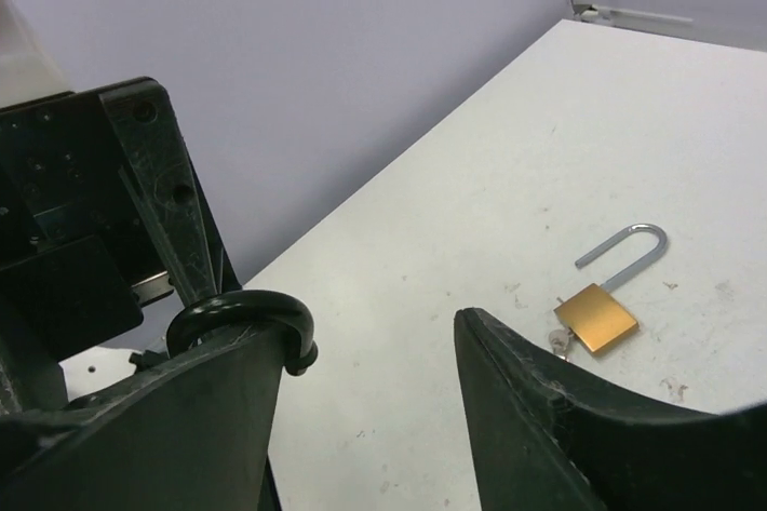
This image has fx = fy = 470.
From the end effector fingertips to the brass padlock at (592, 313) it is 32.6cm.
